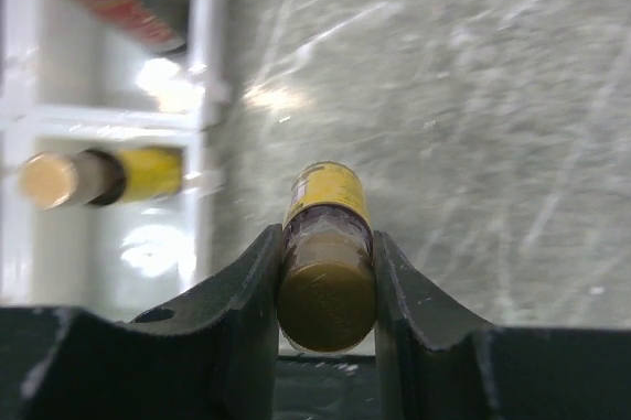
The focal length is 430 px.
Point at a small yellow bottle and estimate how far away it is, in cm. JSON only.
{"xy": [99, 178], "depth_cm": 23.8}
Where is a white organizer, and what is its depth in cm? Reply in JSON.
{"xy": [116, 260], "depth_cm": 36.9}
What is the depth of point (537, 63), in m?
0.38
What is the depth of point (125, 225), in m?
0.37
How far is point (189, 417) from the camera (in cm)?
2.9
